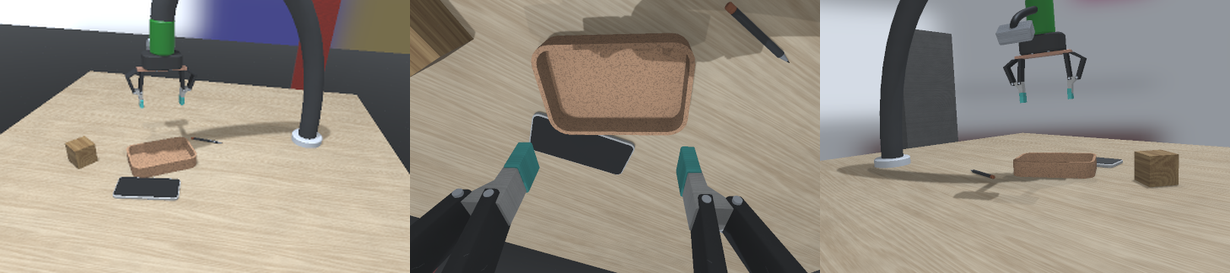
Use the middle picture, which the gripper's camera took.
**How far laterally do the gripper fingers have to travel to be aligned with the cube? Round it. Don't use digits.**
Eighteen centimetres left

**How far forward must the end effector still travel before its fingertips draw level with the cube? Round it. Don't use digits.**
Eleven centimetres

